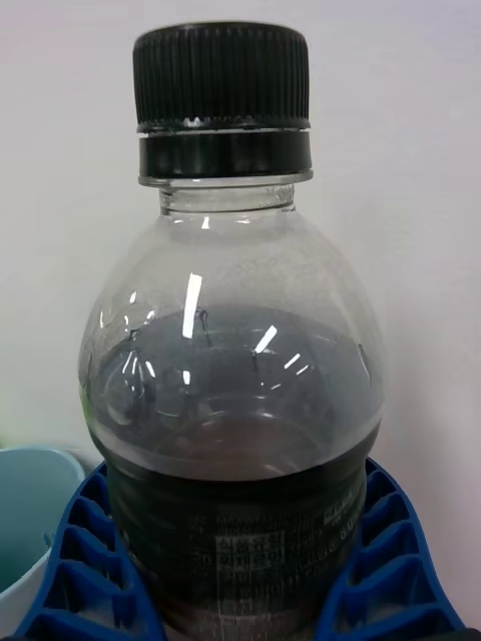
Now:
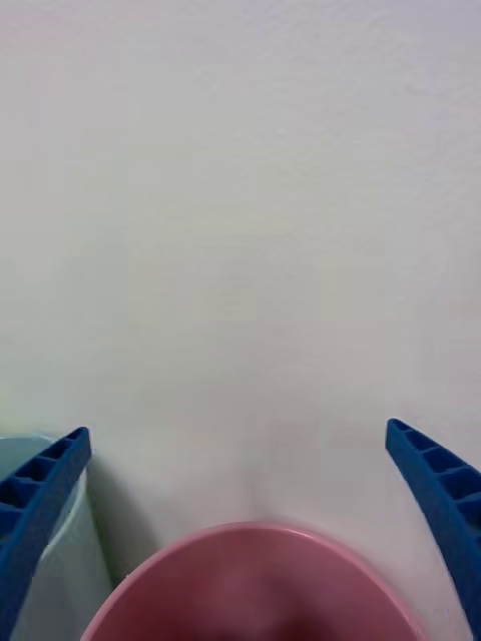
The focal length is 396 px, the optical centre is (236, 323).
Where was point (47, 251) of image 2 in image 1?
[38, 272]
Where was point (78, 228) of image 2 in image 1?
[66, 250]
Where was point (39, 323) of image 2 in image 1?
[34, 339]
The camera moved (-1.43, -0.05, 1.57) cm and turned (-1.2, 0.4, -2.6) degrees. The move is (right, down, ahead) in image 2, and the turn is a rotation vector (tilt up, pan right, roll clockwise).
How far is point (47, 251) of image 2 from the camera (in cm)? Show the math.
Match in image 1: (38, 272)
Lens distortion: small
With the camera's turn undone = (38, 272) rotated by (1.2, -0.4, 2.6) degrees = (37, 254)
Disparity in x = 37 - 47 = -10 px
Pixels from centre = 37 - 236 = -199 px
Depth = (focal length * move right - pixels from centre * move ahead) / disparity = (396 * (-1.43) - (-199) * 1.57) / (-10) = (-566.28 - (-312.43)) / (-10) = -253.85 / (-10) = 25.4 cm
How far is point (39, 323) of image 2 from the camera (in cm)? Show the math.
Match in image 1: (34, 339)
Lens distortion: small
With the camera's turn undone = (34, 339) rotated by (1.2, -0.4, 2.6) degrees = (30, 321)
Disparity in x = 30 - 39 = -9 px, too small to triangulate
Depth by eye ~ 28.6 cm
